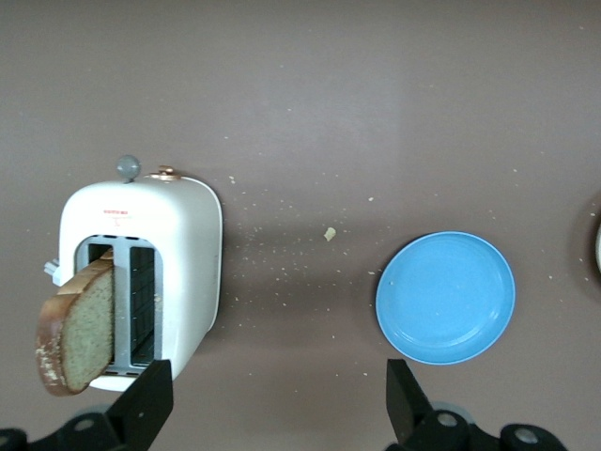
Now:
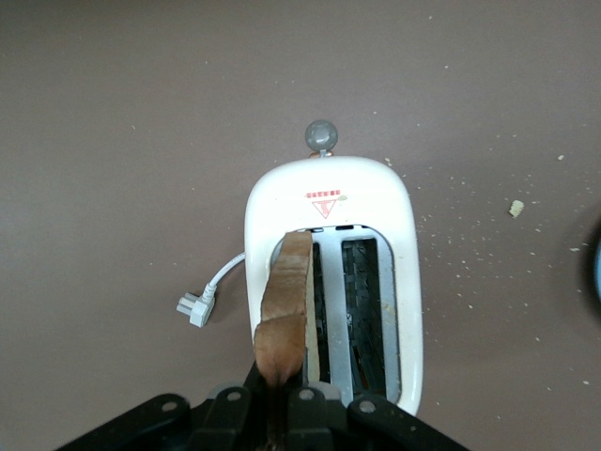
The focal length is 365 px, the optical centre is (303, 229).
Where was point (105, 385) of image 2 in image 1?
out of view
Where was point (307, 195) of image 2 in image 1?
[104, 211]
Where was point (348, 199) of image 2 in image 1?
[133, 219]
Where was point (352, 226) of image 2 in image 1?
[137, 238]
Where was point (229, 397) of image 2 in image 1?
on the gripper
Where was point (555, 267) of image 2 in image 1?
[354, 284]
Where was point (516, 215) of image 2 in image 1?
[329, 239]
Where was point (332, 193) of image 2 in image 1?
[122, 212]
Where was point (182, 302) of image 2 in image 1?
[48, 266]
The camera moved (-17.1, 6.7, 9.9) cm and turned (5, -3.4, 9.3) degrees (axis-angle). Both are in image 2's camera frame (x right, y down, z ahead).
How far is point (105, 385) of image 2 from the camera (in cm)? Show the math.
In image 1: out of view, so can't triangulate
Depth by eye ≈ 44.4 cm
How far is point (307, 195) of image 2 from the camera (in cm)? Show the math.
In image 1: (104, 211)
Lens distortion: small
With the camera's turn undone = (104, 211) rotated by (-5, 3.4, -9.3) degrees = (133, 273)
Disparity in x = 133 - 307 = -174 px
Pixels from centre = 133 - 303 = -170 px
Depth = (focal length · move right - pixels from centre · move ahead) / disparity = (365 · (-17.1) - (-170) · 9.9) / (-174) = (-6241.5 - (-1683)) / (-174) = -4558.5 / (-174) = 26.2 cm
